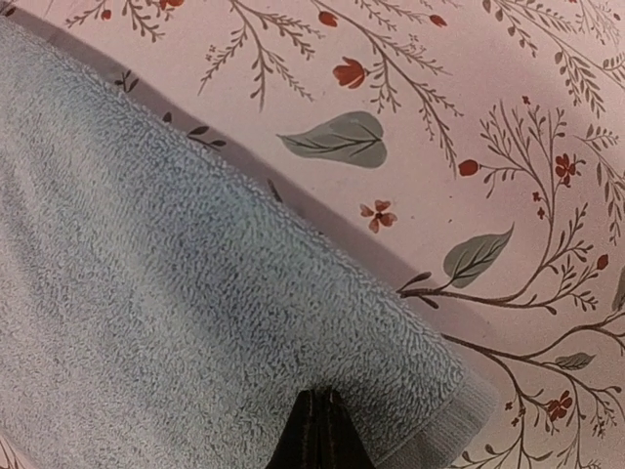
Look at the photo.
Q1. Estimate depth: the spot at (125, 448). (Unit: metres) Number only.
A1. 0.087

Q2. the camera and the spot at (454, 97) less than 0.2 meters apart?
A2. Yes.

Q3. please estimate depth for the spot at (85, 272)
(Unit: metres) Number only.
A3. 0.090

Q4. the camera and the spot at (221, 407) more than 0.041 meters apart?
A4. Yes.

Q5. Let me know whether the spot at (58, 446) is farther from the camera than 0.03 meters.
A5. Yes.

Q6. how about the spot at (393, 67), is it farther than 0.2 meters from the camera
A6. No.

